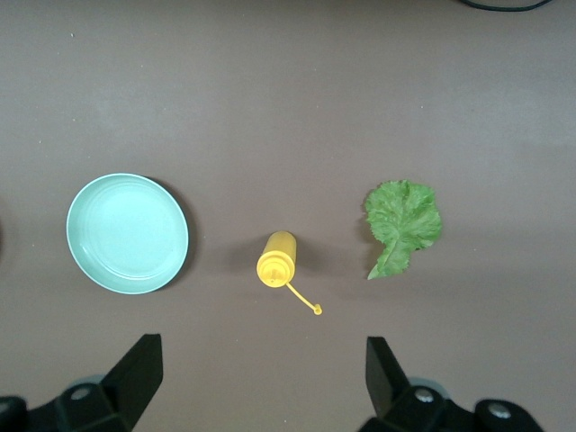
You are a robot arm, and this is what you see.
On a slide of this picture viewed from its reverse side, which way from the leaf is the yellow squeeze bottle at pixel (276,263), left or right?
(1) left
(2) right
2

A point further along the ray from the leaf past the yellow squeeze bottle at pixel (276,263) lies on which side of the yellow squeeze bottle at pixel (276,263), left or right?
(1) left
(2) right
1

